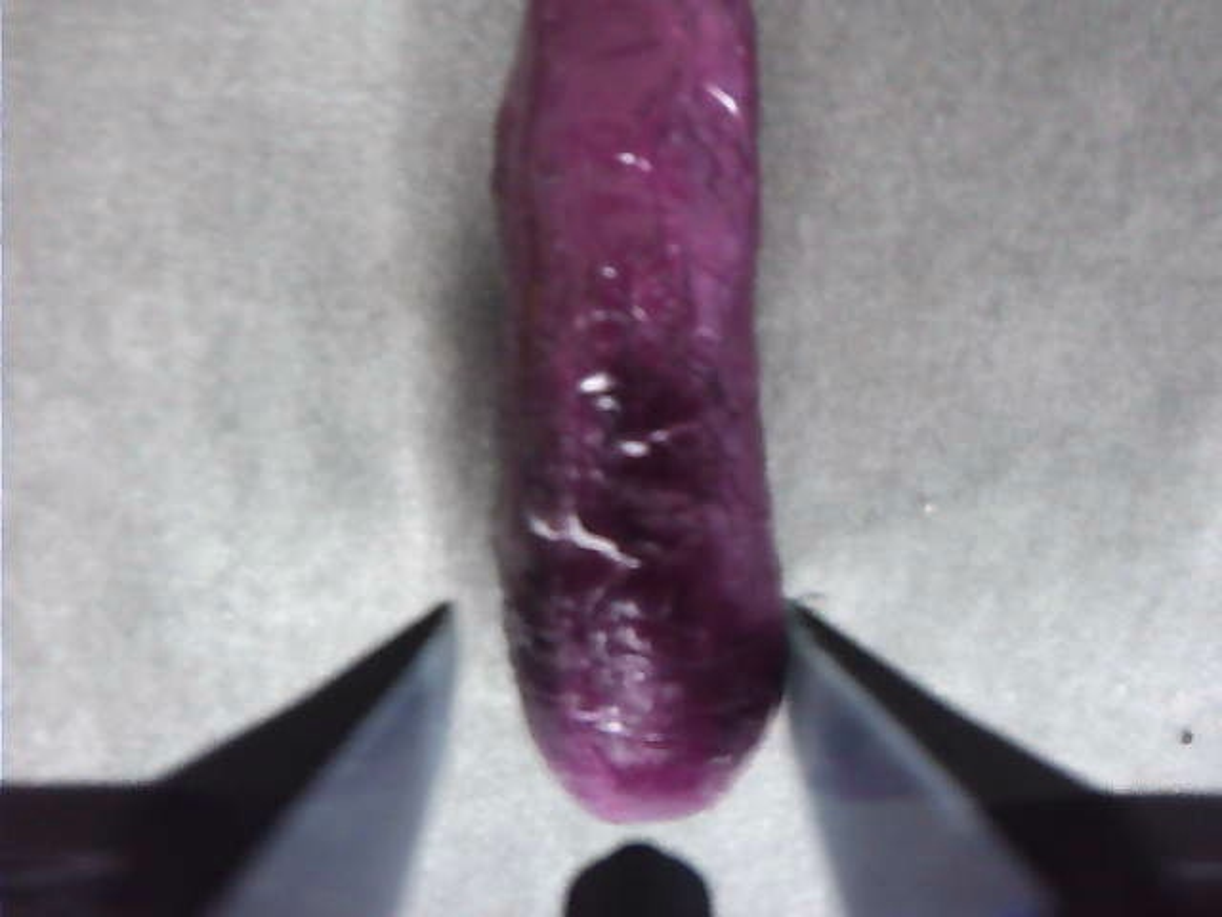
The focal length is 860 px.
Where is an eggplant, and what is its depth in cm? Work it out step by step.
Pixel: (634, 423)
Edges: (504, 414), (757, 401)
Span in the image = √((757 - 504)² + (414 - 401)²) = 253 px
Physical span ≈ 3.4 cm
Distance from the camera = focal length × physical span / span in the image = 860 × 3.4 / 253 = 11.6 cm
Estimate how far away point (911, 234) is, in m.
0.138
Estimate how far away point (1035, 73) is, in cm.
13.2
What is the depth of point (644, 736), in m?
0.115
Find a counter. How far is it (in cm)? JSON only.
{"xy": [212, 325], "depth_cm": 14.3}
